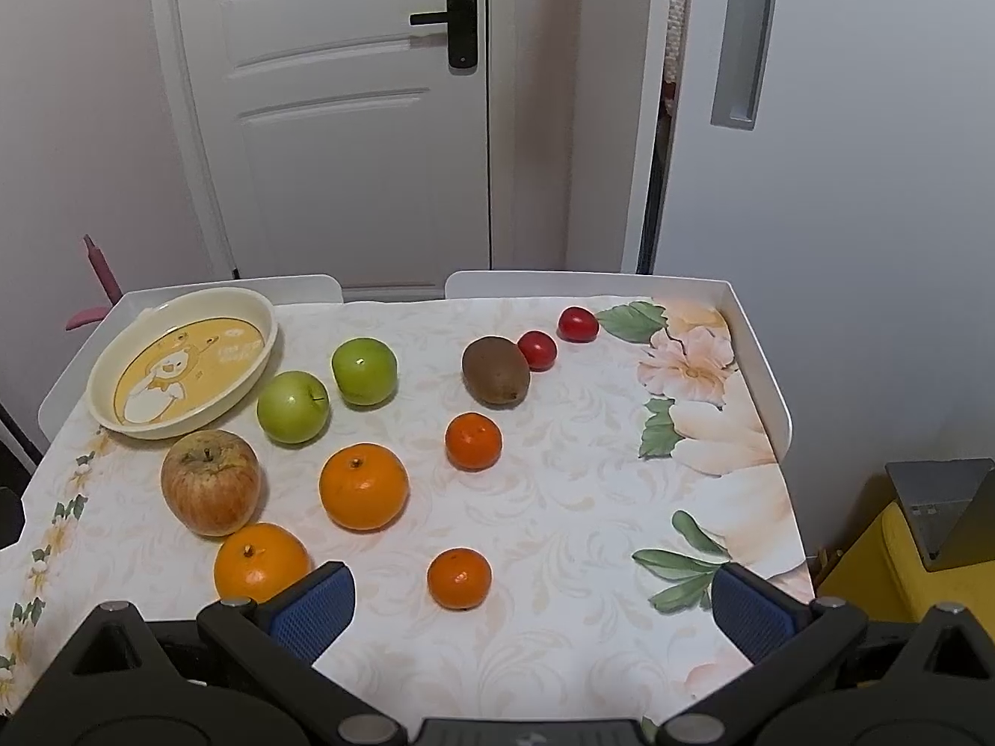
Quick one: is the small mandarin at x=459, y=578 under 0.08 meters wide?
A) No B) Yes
B
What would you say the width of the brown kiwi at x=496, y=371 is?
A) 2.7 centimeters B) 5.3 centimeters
B
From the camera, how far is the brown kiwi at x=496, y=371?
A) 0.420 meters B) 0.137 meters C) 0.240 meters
A
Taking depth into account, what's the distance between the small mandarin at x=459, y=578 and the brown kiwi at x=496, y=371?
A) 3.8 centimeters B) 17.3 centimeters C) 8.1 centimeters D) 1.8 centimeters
B
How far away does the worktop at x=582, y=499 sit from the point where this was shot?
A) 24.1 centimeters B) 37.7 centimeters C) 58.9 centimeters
B
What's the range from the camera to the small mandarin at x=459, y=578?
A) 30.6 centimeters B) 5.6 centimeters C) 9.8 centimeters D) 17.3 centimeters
A
